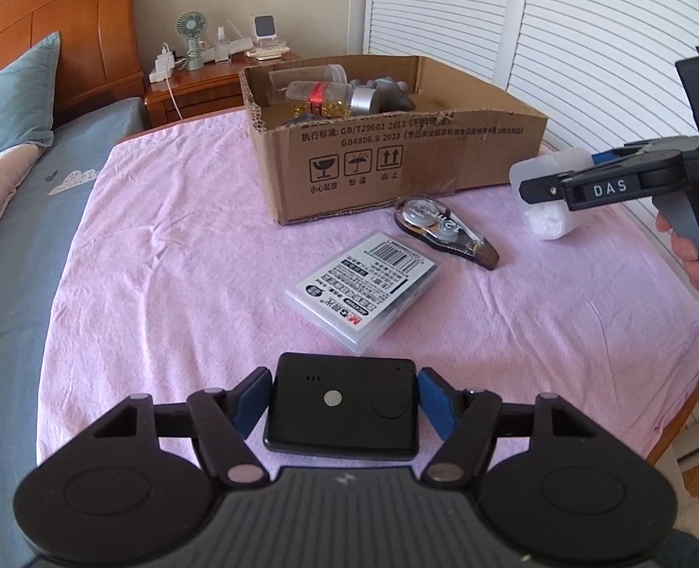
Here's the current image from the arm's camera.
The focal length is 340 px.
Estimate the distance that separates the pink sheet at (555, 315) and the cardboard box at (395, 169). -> 15.4cm
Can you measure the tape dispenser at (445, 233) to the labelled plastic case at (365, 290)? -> 8.7cm
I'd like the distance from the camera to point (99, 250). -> 22.7cm
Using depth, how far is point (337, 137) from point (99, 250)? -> 21.3cm
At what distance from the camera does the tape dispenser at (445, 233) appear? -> 23.3cm
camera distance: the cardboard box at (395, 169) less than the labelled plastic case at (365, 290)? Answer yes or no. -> no
